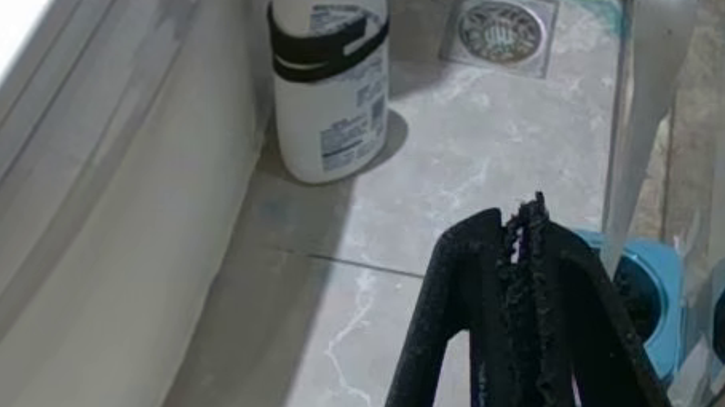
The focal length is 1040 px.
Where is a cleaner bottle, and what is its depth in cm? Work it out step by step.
Pixel: (328, 50)
Edge pixels: (269, 33), (388, 33)
Apparent size = 388 − 269 = 119 px
Actual size ≈ 8.4 cm
Distance = focal length × actual size / apparent size = 1040 × 8.4 / 119 = 73.4 cm
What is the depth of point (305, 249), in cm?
81.0
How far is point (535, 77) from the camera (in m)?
0.92
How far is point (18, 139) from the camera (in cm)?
37.2
